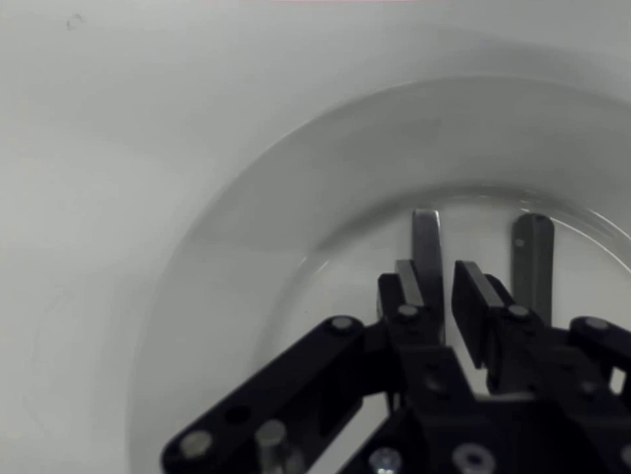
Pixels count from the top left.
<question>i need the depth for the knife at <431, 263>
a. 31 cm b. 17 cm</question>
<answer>b</answer>
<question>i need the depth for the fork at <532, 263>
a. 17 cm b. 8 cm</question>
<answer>a</answer>
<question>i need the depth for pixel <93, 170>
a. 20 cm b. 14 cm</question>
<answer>a</answer>
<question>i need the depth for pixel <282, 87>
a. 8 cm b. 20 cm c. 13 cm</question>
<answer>b</answer>
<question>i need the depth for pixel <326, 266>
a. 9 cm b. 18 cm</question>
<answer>b</answer>
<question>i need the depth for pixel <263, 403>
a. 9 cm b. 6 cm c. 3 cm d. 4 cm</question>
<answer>a</answer>
